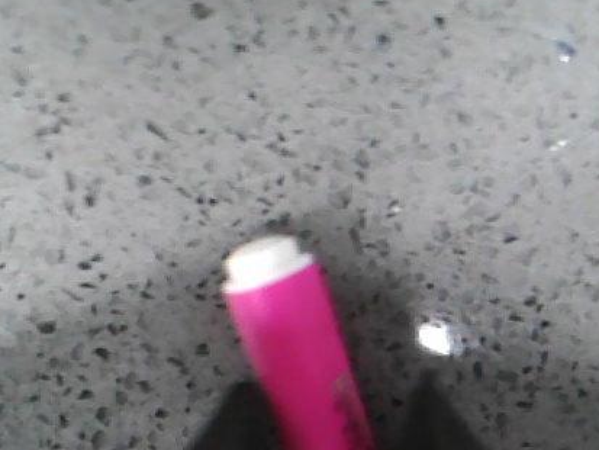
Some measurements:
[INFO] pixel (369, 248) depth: 127 mm
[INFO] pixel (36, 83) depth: 123 mm
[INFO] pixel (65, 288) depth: 125 mm
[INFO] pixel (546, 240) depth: 128 mm
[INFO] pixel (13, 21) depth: 123 mm
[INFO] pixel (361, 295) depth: 127 mm
